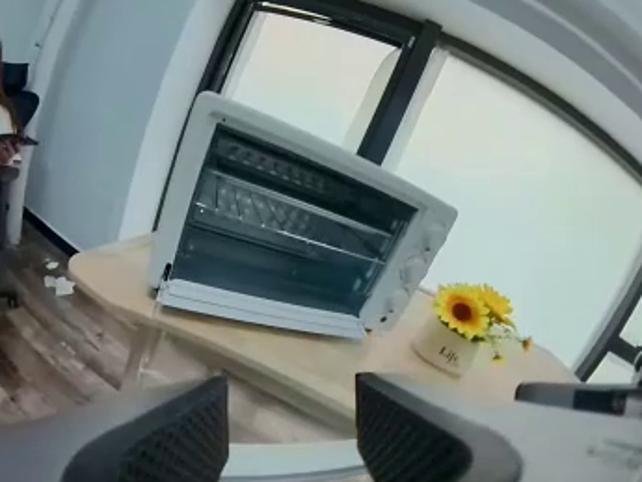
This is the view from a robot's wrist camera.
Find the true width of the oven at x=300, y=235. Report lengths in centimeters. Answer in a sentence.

Edge to edge, the oven at x=300, y=235 spans 25.5 centimeters.

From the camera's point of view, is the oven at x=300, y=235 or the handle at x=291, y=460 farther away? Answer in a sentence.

In this photo, of the handle at x=291, y=460 and the oven at x=300, y=235, the more distant one is the oven.

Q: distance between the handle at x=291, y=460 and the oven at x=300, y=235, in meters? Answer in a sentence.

The actual distance between the handle at x=291, y=460 and the oven at x=300, y=235 is close to 0.269 meters.

